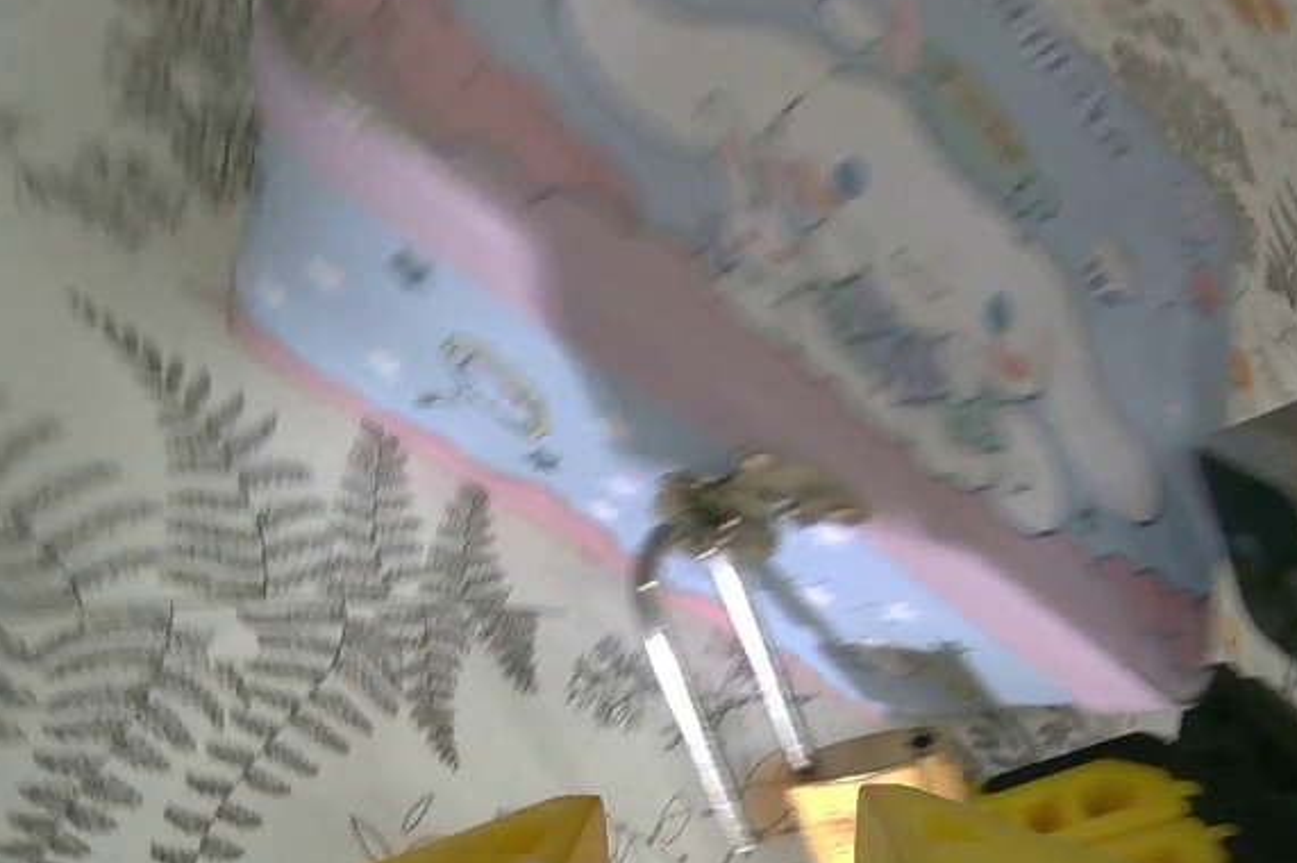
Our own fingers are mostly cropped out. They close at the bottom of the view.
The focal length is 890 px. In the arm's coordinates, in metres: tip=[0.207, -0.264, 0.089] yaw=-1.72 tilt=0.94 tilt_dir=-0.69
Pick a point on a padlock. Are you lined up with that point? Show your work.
Padlock: at (880, 761)
Going straight down, the gripper lands at: (479, 823)
Gap right in the picture ≈ 0.055 m
Gap up in the picture ≈ 0.008 m
Picture right, in the arm's axes = (cos(yaw), sin(yaw)) = (cos(-1.72), sin(-1.72)) = (-0.149, -0.989)
Picture up, in the arm's axes = (-sin(yaw), cos(yaw)) = (0.989, -0.149)
Move = gap right · picture right + gap up · picture up = 0.055 · (-0.149, -0.989) + 0.008 · (0.989, -0.149) = (0.000, -0.056) m
Target = tip + move = (0.207, -0.264) + (0.000, -0.056) = (0.207, -0.320) m
Length of the move = √(0.000² + (-0.056)²) = 0.056 m
Lined up (within 0.02 m)? 0.056 ≥ 0.02, so no
